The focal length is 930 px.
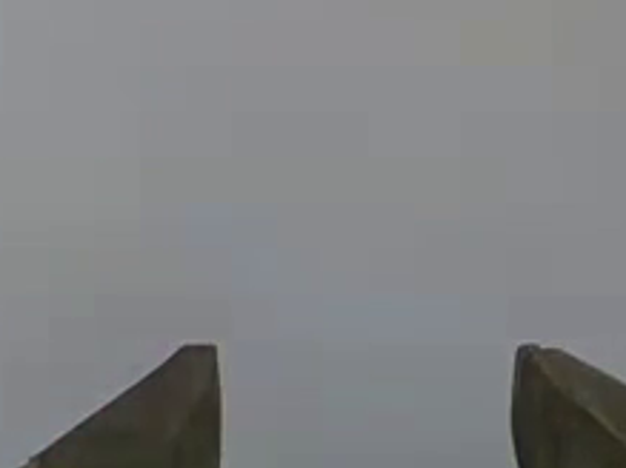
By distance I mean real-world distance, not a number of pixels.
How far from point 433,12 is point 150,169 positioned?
0.300 feet

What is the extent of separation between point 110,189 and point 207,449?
0.551 feet

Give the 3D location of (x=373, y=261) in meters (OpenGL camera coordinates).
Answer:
(0.016, -0.007, -0.252)

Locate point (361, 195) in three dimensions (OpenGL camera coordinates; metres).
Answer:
(0.013, 0.011, -0.255)

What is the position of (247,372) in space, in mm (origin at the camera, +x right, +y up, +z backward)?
(-18, -37, -246)

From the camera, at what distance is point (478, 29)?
263 millimetres

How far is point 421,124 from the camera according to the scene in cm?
25.8

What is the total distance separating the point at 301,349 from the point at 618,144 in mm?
105

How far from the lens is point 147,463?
2.93 inches

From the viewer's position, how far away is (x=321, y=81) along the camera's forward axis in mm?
259

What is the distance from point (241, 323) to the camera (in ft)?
0.814

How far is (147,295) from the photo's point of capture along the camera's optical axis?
0.815 feet

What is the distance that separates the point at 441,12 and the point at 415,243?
67 millimetres

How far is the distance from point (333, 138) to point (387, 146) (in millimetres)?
15

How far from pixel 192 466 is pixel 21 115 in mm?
189

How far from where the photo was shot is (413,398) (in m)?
0.247

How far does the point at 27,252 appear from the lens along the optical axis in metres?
0.248

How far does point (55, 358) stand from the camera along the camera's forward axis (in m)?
0.244
